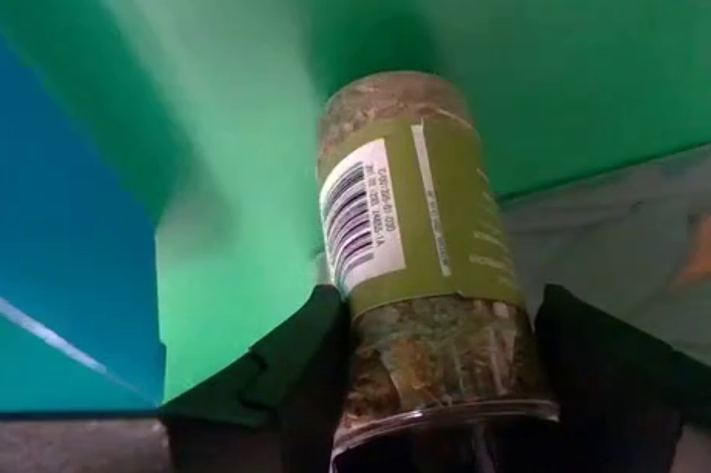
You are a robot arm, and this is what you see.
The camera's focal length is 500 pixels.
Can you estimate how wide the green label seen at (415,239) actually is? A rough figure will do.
approximately 4 centimeters
